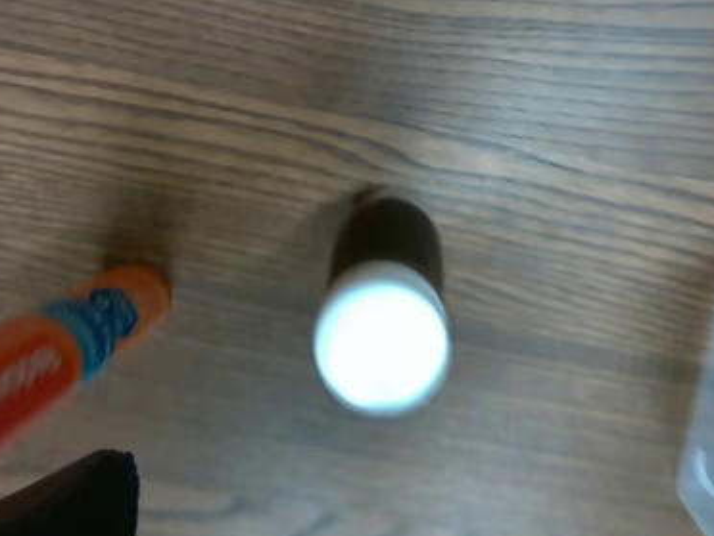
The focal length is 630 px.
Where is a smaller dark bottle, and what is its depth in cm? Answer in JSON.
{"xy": [380, 325], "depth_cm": 13.2}
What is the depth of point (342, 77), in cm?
22.8
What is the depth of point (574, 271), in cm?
24.7
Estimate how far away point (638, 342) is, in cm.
25.4
